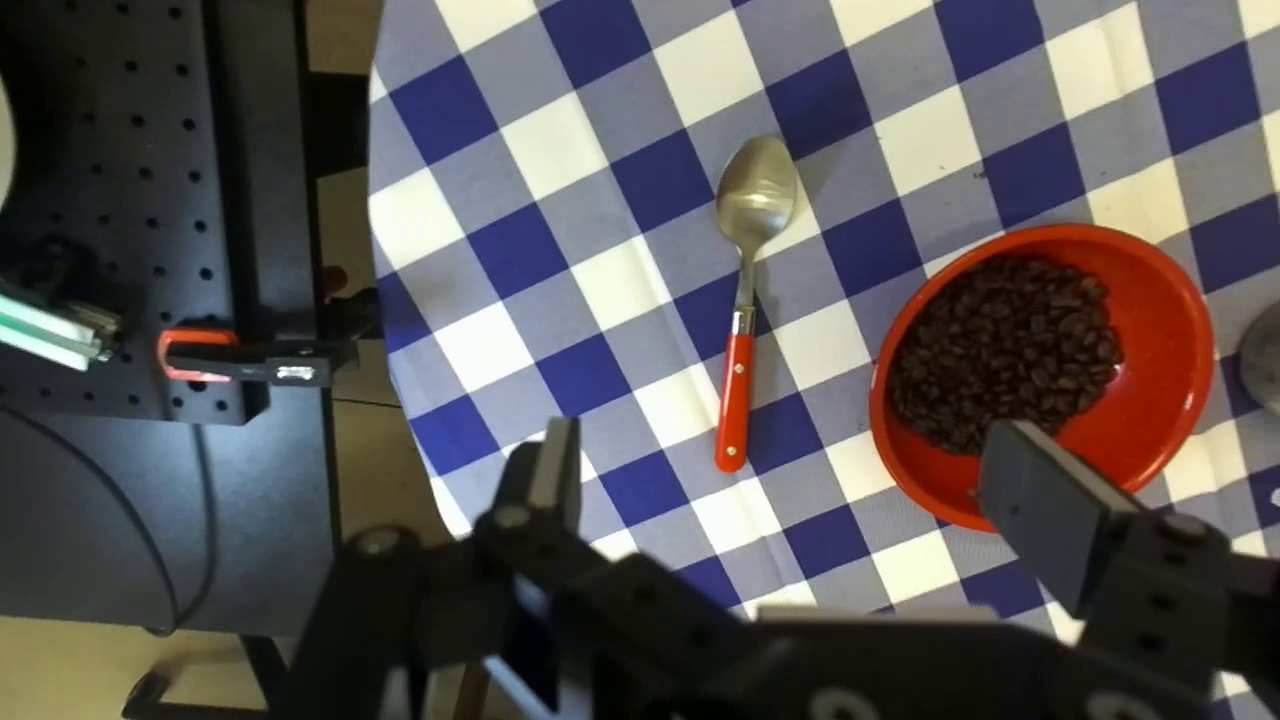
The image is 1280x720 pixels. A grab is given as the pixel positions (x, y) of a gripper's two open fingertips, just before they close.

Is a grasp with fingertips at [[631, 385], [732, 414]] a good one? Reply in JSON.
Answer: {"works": false, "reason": "finger_hits_object"}

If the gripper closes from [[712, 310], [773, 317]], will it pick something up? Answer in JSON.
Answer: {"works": true}

